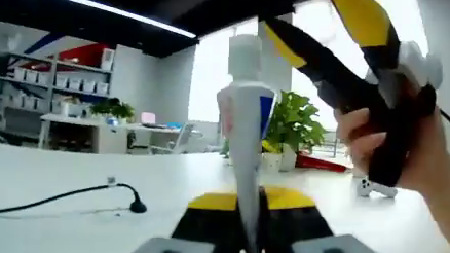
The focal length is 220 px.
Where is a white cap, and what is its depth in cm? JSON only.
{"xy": [245, 64], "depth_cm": 8.7}
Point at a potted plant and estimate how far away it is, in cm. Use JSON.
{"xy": [293, 131], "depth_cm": 90.1}
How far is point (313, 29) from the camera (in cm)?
267.8
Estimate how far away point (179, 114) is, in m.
4.508
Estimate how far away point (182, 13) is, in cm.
368.9
